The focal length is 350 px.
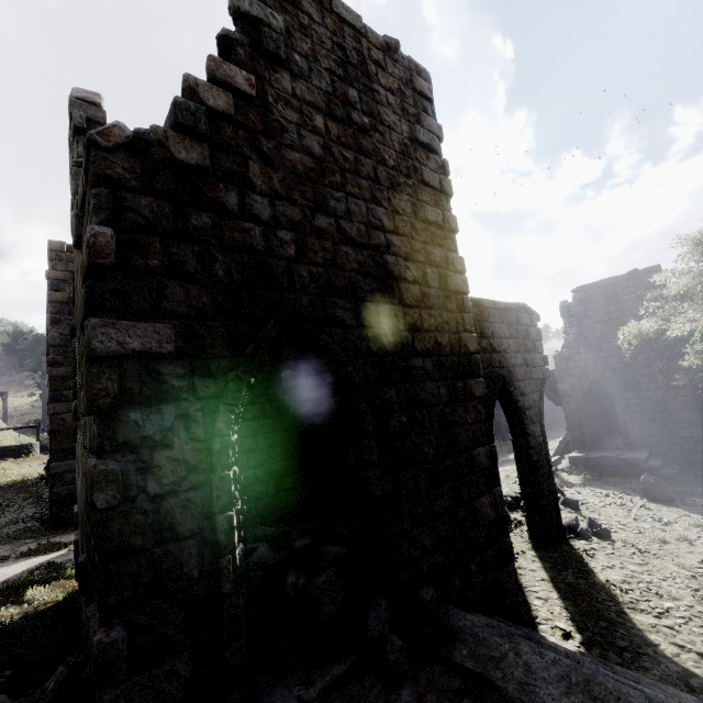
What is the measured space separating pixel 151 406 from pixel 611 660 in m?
7.38

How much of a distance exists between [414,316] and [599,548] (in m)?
8.61

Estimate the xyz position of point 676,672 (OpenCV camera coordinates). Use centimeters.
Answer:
(471, 466, 510)

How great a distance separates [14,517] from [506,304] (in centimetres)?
1982

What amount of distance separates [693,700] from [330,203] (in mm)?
7599

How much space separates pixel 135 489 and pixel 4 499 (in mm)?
19871

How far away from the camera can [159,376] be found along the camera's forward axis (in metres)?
3.31

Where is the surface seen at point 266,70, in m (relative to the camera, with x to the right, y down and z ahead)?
(-1.16, -3.82, 4.79)

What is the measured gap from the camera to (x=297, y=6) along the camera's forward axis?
5.40 metres

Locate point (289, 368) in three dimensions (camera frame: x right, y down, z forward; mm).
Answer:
(-1624, 445, 9195)

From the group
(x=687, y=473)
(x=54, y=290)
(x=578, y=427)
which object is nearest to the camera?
(x=54, y=290)

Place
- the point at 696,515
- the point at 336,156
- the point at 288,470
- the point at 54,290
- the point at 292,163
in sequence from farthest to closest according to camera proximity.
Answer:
the point at 54,290 > the point at 696,515 > the point at 288,470 > the point at 336,156 > the point at 292,163

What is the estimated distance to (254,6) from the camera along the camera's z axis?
4.76 meters

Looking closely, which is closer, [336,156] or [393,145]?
[336,156]

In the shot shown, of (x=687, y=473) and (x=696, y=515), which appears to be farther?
(x=687, y=473)

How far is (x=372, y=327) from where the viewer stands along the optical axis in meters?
5.18

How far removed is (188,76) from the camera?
13.0 feet

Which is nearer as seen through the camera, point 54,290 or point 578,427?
point 54,290

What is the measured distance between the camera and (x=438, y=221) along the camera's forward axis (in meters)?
6.75

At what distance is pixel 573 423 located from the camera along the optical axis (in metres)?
21.7

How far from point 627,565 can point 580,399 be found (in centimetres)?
1524

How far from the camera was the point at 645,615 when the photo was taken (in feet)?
21.0

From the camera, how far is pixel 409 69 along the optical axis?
7.14 m
